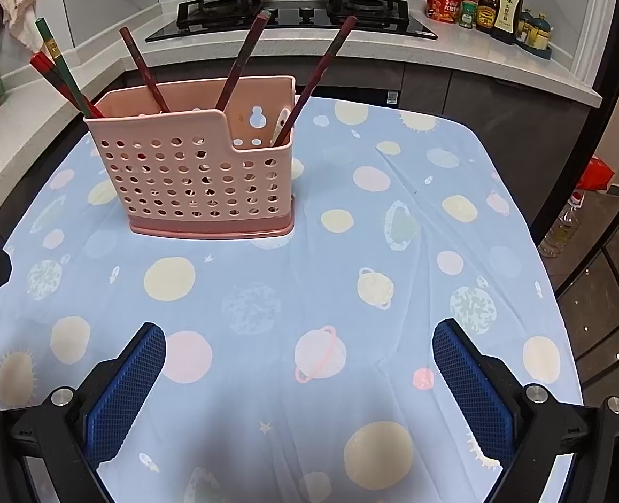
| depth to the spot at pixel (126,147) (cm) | 24.3 |
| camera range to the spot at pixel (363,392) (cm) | 23.8 |
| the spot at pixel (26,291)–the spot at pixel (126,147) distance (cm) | 20.9 |
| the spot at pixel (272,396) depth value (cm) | 23.4 |
